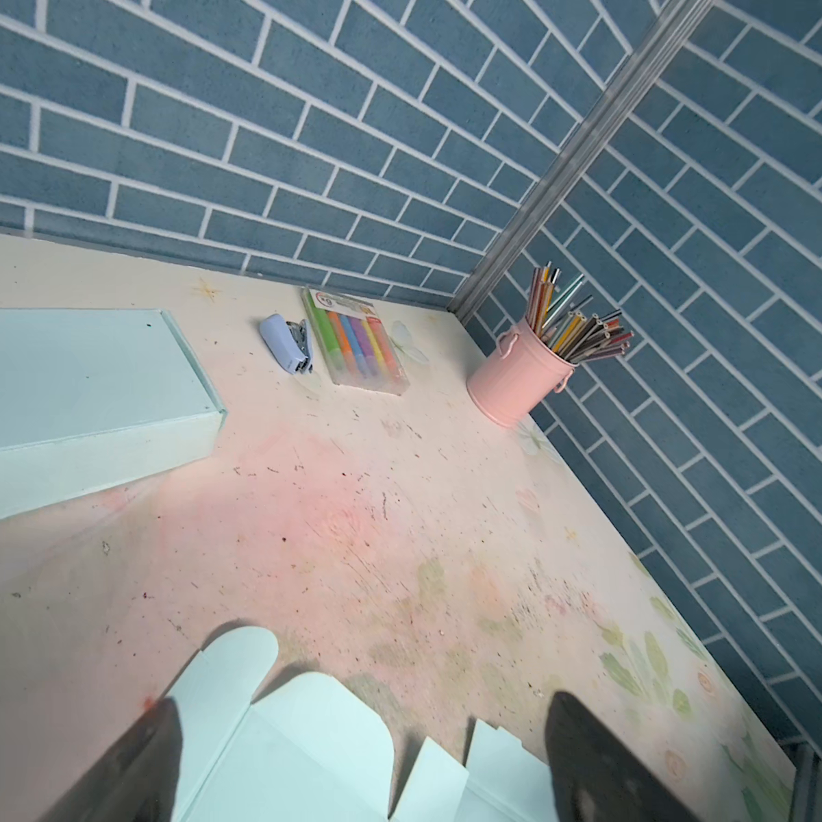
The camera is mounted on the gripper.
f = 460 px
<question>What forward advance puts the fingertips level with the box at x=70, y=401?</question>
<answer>20.0 cm</answer>
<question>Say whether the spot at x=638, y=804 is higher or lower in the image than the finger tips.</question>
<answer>lower</answer>
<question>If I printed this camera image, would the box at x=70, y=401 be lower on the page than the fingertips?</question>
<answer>no</answer>
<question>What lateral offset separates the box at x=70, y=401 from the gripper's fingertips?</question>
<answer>17.1 cm to the left</answer>
